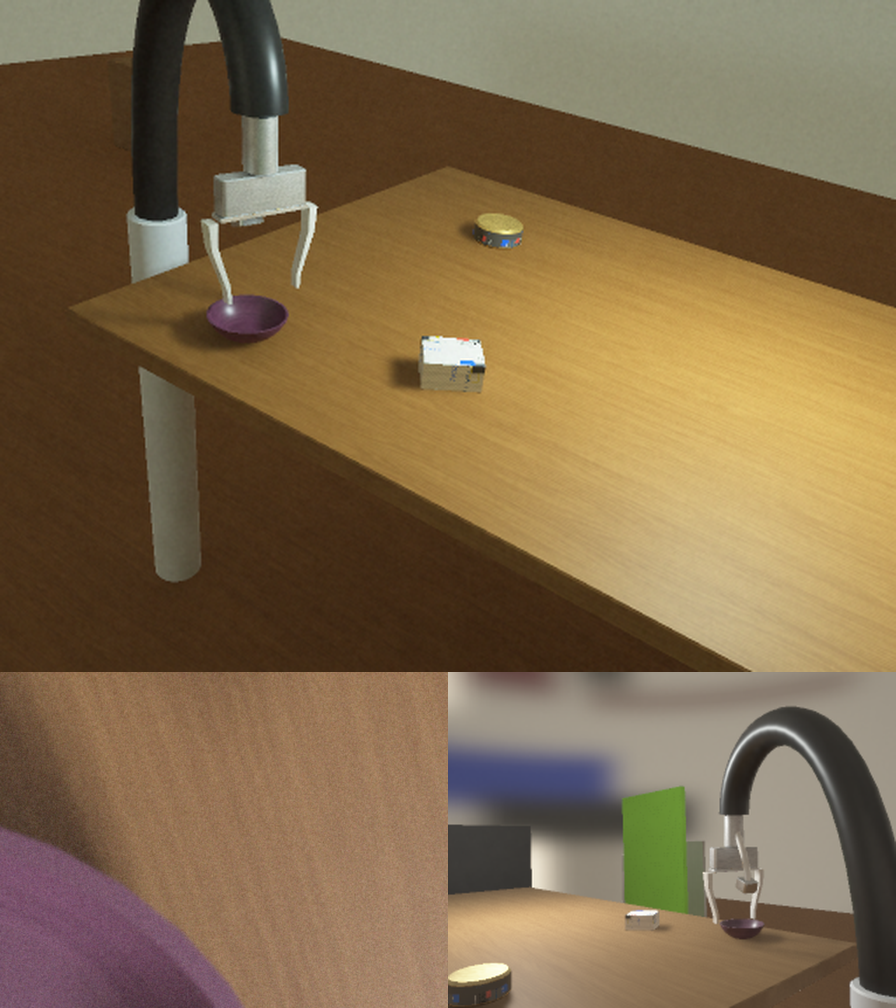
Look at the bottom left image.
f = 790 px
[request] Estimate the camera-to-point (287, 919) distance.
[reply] ~12.3 centimeters
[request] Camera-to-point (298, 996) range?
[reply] ~12.7 centimeters
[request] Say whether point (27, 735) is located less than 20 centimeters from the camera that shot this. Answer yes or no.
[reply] Yes
